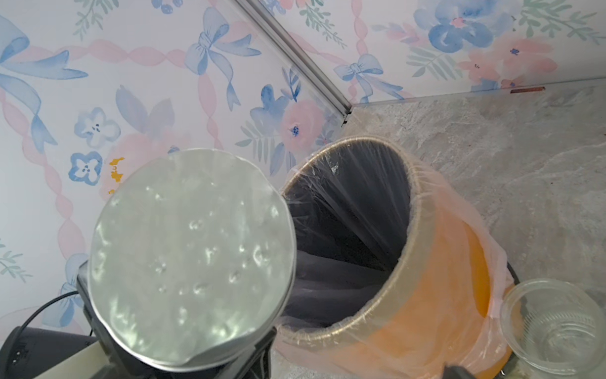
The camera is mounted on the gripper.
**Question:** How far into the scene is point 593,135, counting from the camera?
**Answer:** That's 476 millimetres.

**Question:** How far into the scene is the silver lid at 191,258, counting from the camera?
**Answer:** That's 127 millimetres.

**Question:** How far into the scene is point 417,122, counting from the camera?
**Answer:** That's 721 millimetres.

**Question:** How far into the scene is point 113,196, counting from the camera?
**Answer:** That's 134 millimetres.

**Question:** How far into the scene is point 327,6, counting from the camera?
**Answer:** That's 681 millimetres.

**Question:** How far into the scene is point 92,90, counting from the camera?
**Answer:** That's 605 millimetres.

